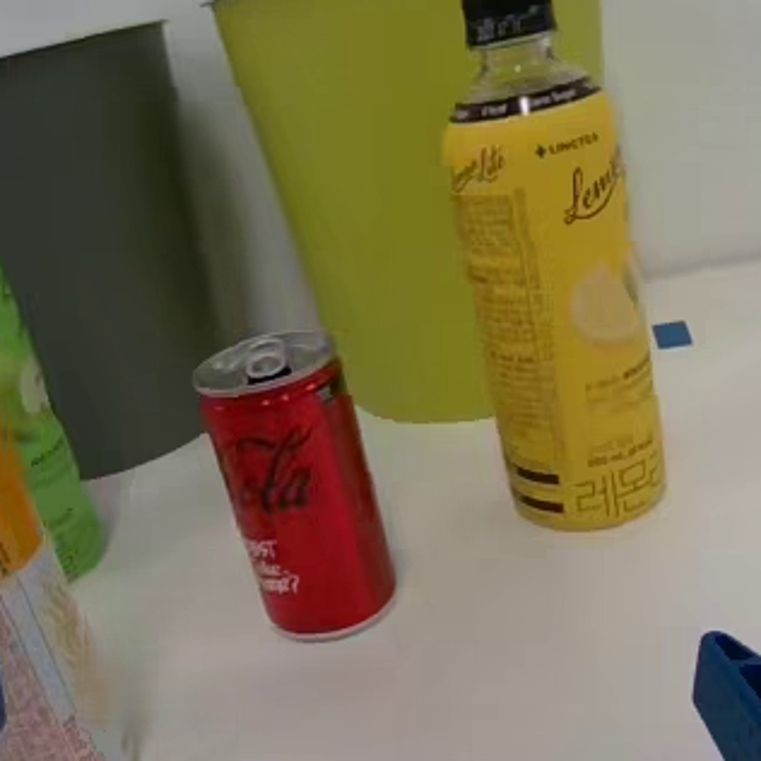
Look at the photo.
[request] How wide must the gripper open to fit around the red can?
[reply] 0.049 meters.
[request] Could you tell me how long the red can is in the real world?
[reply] 0.114 meters.
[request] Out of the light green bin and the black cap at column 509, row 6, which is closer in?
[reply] The black cap.
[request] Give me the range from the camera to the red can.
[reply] 0.317 meters.
